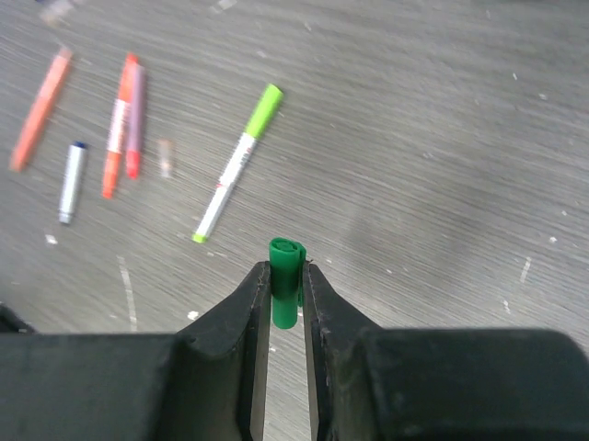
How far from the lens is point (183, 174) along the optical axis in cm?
32.0

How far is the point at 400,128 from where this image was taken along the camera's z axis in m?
0.256

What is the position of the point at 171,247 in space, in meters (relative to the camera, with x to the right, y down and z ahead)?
(-0.106, 0.021, 0.325)

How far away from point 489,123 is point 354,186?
97mm

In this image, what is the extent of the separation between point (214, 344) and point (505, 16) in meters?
0.276

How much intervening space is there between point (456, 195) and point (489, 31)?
110 millimetres

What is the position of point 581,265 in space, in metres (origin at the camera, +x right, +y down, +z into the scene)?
(0.179, 0.025, 0.219)

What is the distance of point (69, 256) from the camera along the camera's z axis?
0.369m

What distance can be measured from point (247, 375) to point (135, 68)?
1.112 ft

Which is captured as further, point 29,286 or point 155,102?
point 29,286

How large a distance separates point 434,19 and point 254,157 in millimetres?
163

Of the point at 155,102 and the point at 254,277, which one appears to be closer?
the point at 254,277

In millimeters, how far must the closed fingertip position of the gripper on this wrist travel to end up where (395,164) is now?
146

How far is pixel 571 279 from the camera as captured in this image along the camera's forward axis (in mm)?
221

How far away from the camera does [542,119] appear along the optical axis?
227 mm

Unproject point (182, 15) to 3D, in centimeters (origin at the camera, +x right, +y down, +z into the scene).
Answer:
(-9.6, -18.8, 32.0)

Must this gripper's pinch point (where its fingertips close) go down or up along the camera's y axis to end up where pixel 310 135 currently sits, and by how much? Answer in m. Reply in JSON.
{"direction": "up", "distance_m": 0.087}

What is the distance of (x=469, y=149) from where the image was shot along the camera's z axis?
0.790ft

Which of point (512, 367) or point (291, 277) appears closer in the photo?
point (512, 367)

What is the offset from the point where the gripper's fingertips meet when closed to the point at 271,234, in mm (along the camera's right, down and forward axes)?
(-13, -10, 142)

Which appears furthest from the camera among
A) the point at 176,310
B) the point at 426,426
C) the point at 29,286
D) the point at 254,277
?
the point at 29,286

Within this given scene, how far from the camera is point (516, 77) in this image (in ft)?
0.759

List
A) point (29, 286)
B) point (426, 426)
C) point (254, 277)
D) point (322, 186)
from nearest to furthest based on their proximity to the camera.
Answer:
point (426, 426)
point (254, 277)
point (322, 186)
point (29, 286)

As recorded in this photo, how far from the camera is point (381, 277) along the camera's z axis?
261mm

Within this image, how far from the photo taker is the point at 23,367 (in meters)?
0.033

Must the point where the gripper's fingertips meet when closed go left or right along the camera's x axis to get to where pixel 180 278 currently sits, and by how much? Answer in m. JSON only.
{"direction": "left", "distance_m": 0.094}

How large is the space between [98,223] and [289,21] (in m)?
0.258
